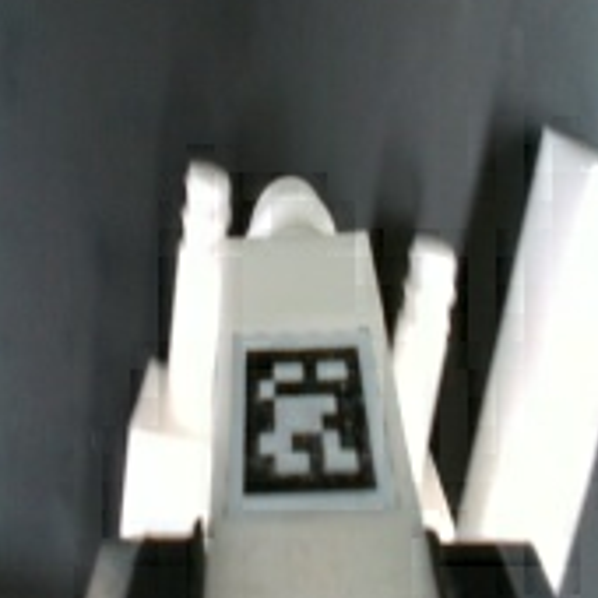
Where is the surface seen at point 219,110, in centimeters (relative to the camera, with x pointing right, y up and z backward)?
(-2.6, 3.4, -17.8)

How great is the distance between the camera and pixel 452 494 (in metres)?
0.209

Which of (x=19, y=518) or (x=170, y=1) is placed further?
(x=19, y=518)

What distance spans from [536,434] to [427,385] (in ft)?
0.107

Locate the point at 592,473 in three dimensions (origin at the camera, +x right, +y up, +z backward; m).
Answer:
(0.107, -0.036, -0.209)

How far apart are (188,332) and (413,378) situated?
0.071 meters

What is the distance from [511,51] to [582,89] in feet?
0.081

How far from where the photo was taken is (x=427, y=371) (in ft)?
0.580

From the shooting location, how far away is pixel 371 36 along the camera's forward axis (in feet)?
0.577

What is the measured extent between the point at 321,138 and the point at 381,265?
0.033m

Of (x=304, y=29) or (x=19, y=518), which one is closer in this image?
(x=304, y=29)

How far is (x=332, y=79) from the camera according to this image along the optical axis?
0.584 feet

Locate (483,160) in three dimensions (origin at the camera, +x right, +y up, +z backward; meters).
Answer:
(0.061, 0.026, -0.186)

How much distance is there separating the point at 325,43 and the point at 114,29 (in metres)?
0.066

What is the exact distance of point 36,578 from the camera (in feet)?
0.683

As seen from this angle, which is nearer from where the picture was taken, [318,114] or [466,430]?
[318,114]

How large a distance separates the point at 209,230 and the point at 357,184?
5.1 cm

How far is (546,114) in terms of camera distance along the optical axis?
0.603 feet

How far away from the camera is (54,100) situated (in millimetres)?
174

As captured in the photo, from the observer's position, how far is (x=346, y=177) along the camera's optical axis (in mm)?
185

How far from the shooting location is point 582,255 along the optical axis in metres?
0.162
